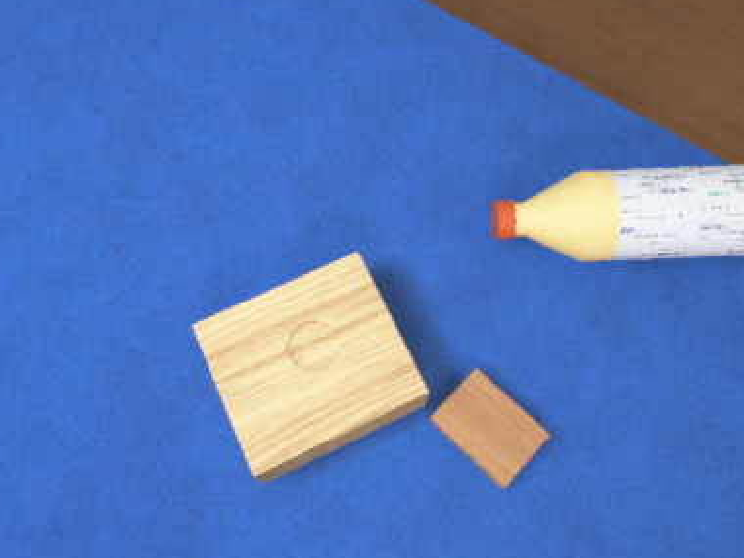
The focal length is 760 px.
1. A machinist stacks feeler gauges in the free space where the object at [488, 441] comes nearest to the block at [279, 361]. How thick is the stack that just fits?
1 centimeter
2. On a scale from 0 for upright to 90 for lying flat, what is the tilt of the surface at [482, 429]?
90 deg
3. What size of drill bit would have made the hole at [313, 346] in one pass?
4 centimeters
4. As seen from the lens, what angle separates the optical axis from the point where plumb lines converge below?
19 deg
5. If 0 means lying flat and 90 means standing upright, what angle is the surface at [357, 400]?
0 deg
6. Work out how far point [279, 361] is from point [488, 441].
16 centimeters
